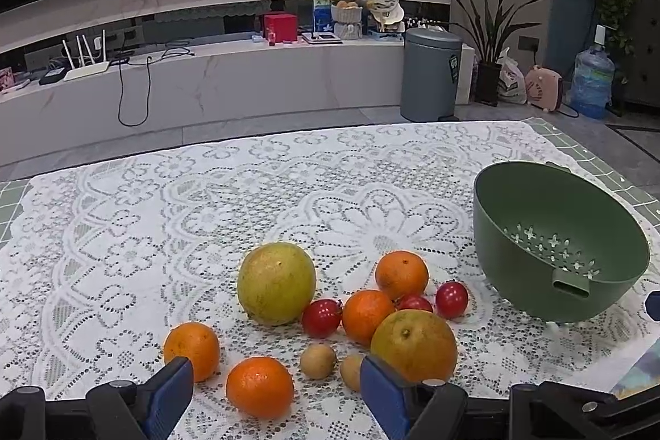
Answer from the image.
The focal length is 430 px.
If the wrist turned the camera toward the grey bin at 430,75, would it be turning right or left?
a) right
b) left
a) right
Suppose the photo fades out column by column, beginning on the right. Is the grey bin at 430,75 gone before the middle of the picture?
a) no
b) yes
b) yes
